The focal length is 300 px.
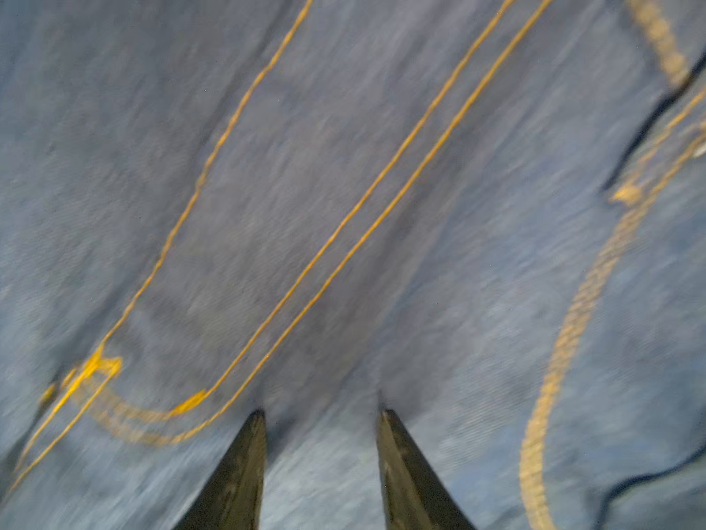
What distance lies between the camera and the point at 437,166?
8.1cm

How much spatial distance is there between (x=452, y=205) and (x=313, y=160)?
0.04 metres

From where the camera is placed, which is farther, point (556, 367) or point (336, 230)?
point (556, 367)

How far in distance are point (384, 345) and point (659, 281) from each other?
0.08 metres

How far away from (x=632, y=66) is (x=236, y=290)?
115 millimetres

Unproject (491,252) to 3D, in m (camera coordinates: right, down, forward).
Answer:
(0.038, -0.003, 0.088)

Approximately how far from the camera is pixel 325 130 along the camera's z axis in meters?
0.08

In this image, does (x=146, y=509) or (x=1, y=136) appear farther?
(x=146, y=509)

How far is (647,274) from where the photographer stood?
97mm

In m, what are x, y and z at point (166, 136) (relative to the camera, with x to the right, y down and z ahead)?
(-0.051, -0.033, 0.076)

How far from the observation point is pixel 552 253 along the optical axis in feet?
0.30

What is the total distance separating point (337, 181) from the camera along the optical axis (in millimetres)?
81

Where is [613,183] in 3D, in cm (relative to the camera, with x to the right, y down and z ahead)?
(6.8, -2.0, 8.5)

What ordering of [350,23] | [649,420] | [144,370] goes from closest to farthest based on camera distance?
[350,23], [144,370], [649,420]

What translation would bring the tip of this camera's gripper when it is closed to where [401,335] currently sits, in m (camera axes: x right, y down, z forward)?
(0.025, -0.028, 0.000)

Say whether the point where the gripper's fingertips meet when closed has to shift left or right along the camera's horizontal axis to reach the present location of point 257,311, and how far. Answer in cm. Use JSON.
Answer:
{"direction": "left", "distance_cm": 1.9}

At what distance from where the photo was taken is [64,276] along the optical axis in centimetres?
8.3

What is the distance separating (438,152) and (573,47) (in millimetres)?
36

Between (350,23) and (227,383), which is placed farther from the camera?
(227,383)

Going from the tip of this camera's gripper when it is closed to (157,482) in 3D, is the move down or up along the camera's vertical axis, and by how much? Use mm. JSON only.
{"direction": "down", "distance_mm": 25}

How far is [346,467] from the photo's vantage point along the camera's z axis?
0.11 meters

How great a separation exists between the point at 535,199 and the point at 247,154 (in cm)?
7.8

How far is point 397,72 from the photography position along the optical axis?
7.4 centimetres

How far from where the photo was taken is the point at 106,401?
9.3cm

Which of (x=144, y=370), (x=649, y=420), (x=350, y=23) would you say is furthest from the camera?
(x=649, y=420)

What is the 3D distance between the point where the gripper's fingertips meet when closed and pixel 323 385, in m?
0.01
